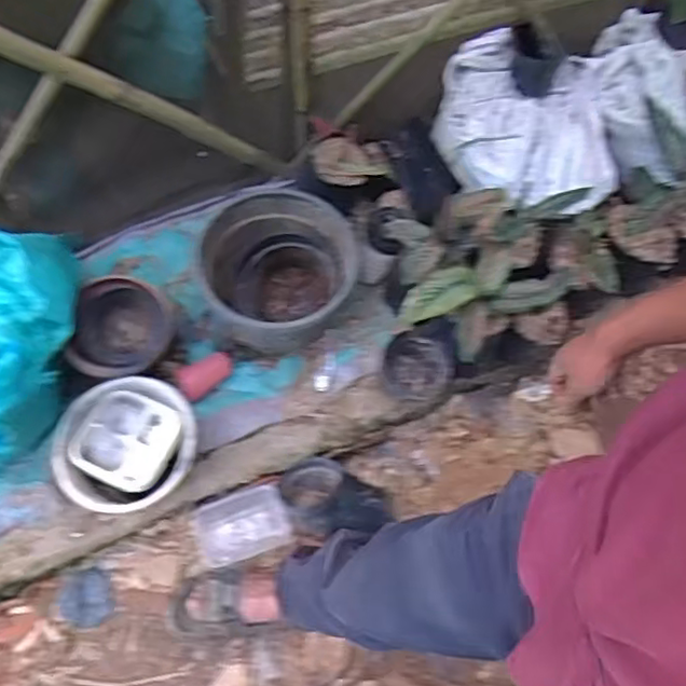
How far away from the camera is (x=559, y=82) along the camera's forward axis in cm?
157.8

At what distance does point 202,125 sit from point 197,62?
151 millimetres

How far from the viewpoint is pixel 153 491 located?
126.1 centimetres

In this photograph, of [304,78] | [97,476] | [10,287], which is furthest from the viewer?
[304,78]

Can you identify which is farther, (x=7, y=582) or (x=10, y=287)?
(x=7, y=582)

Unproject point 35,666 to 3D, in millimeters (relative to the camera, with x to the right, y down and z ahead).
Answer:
(-579, 597, 1349)

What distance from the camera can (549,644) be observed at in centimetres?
53.1

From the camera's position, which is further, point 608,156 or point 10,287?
point 608,156

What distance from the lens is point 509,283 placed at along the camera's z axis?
54.87 inches

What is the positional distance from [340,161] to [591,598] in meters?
1.276

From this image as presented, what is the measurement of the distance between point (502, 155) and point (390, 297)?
41.9 centimetres

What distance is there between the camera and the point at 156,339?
137.7 centimetres

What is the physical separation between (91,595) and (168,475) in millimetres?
319

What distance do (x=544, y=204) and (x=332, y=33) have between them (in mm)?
660

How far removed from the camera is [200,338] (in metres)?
1.545

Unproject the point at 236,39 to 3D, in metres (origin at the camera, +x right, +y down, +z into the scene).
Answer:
(-0.249, -0.711, 1.503)

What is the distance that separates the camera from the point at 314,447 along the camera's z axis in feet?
4.819

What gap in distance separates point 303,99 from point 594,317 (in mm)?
863

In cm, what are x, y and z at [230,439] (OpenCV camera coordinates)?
(-23.9, 19.8, 146.8)

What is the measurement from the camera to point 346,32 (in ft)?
5.193

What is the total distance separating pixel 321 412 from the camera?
4.902 ft

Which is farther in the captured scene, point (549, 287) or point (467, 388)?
point (467, 388)

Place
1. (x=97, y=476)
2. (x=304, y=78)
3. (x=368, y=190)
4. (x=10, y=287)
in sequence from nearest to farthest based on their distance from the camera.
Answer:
(x=10, y=287) → (x=97, y=476) → (x=304, y=78) → (x=368, y=190)
